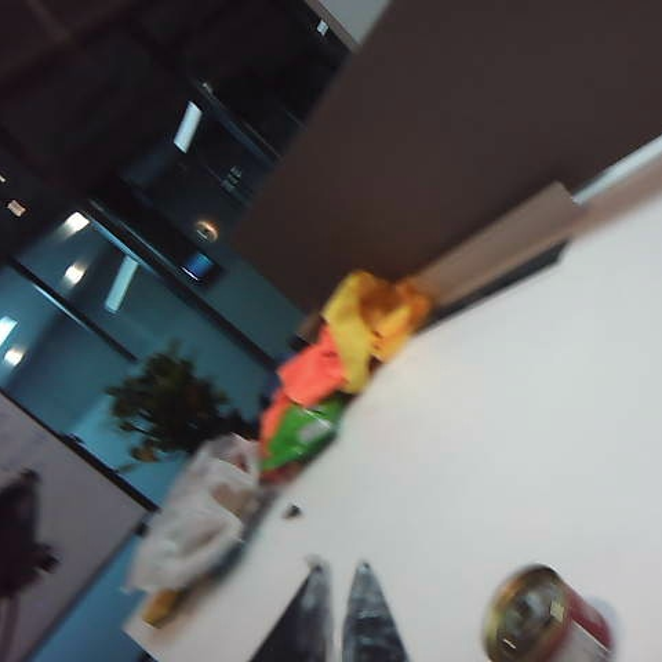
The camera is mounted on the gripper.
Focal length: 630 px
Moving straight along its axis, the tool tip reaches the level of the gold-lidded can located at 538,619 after 127 mm.
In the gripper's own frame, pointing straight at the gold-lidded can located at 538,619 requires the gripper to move down.
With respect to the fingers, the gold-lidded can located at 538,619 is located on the right.
